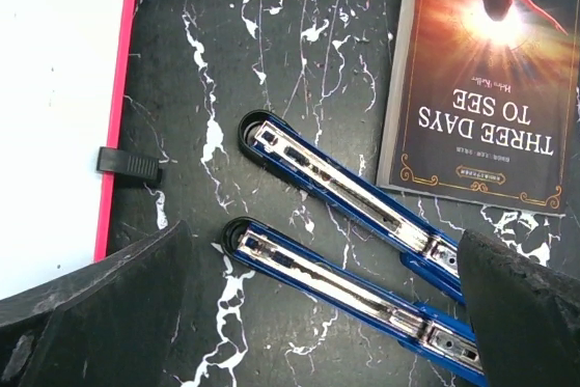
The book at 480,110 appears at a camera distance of 31.6 cm.
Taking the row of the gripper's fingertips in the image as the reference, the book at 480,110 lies above it.
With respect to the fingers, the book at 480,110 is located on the right.
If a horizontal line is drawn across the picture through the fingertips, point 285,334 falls below it.
